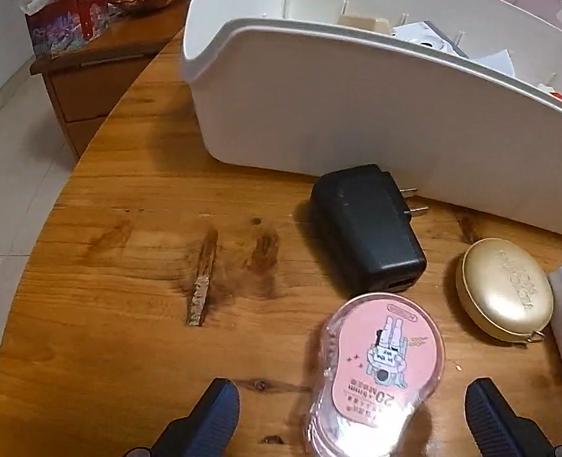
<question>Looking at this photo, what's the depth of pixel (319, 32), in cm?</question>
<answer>Roughly 11.5 cm.</answer>
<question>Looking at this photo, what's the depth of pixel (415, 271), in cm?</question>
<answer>Roughly 13.2 cm.</answer>
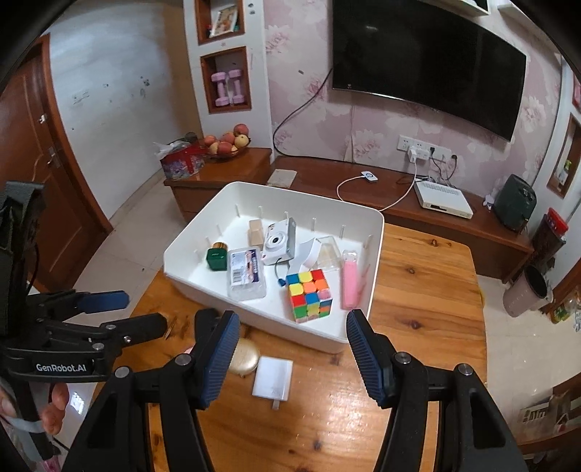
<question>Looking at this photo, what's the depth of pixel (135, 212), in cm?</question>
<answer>Roughly 161.7 cm.</answer>
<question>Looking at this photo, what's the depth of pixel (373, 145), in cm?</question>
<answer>Roughly 108.7 cm.</answer>
